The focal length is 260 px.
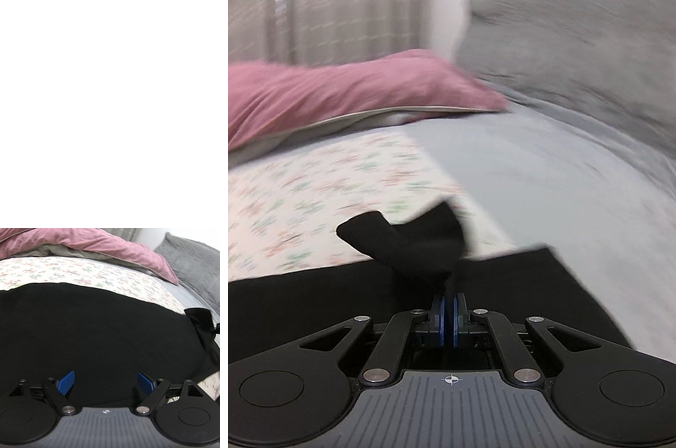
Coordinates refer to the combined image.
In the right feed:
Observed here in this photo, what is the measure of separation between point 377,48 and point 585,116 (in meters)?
1.812

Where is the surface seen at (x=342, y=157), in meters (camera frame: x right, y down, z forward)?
(-0.224, -0.138, 0.479)

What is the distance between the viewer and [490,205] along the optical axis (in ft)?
1.151

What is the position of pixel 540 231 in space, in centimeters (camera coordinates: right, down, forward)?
(11.2, 0.8, 31.1)

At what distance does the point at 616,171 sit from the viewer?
48.2 centimetres

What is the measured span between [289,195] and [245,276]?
7.22 inches

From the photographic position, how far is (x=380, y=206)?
34.0 cm

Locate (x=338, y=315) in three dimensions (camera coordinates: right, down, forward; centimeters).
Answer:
(-10.0, 7.8, 19.8)

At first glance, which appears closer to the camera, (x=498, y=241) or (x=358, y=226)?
(x=358, y=226)

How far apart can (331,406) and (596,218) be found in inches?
15.25

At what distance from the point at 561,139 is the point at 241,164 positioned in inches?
33.54

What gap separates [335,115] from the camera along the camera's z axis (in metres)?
0.571

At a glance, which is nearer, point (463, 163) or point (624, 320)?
point (624, 320)

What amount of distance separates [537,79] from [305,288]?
3.206 feet

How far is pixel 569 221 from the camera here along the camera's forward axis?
0.328m

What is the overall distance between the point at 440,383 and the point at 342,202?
340 millimetres

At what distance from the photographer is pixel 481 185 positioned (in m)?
0.394

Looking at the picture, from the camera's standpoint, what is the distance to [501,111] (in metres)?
0.790

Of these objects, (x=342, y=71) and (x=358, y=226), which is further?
(x=342, y=71)

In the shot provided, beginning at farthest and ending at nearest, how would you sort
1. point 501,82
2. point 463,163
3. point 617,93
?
point 501,82 > point 617,93 > point 463,163

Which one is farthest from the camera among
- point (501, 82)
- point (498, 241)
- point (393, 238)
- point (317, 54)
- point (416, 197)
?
point (317, 54)

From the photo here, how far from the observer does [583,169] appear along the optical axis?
47.9cm

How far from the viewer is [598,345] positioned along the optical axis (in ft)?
0.209
